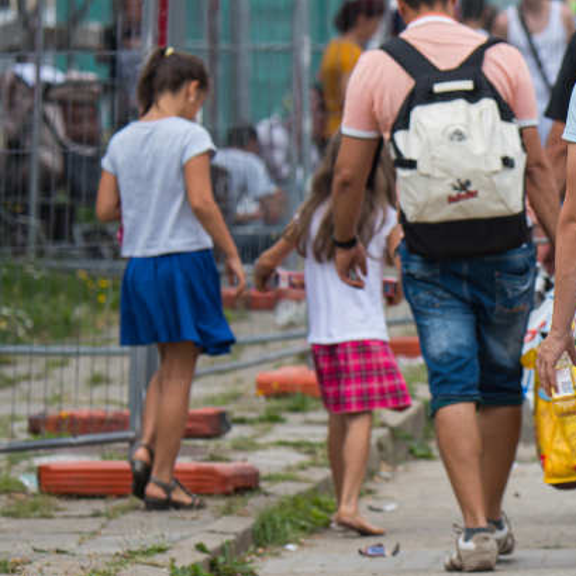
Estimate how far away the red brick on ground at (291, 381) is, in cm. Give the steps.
Edge pixels: (255, 382), (316, 381)
True size ≈ 30.4 cm
Apparent size = sqrt((316 - 255)^2 + (382 - 381)^2) = 61 px
Focal length ≈ 4260 px
Distance from the camera = focal length * true size / apparent size = 4260 * 30.4 / 61 = 2123.0 cm
